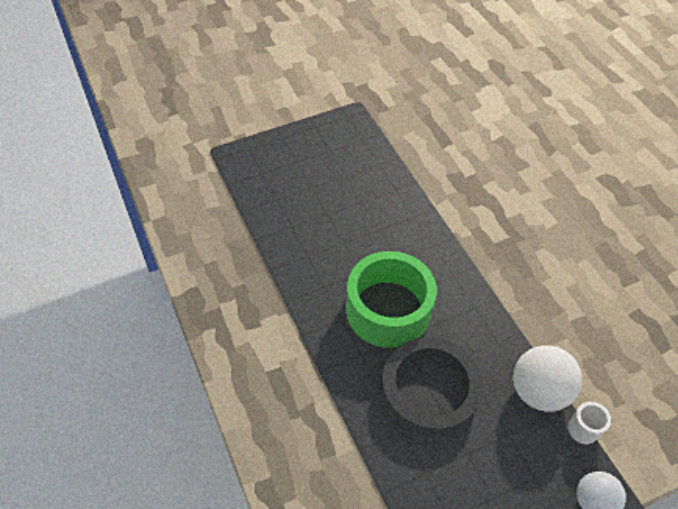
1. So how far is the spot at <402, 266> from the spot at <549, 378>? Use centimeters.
20.1 cm.
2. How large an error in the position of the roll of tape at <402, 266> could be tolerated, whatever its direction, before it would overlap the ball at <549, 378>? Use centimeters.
10.3 cm.
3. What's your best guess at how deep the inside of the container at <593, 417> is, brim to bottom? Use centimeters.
3.0 cm.
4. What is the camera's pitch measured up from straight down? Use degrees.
35°.
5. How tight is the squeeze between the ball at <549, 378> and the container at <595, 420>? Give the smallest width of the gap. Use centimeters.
0.7 cm.
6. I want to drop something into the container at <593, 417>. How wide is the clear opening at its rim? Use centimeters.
2.6 cm.
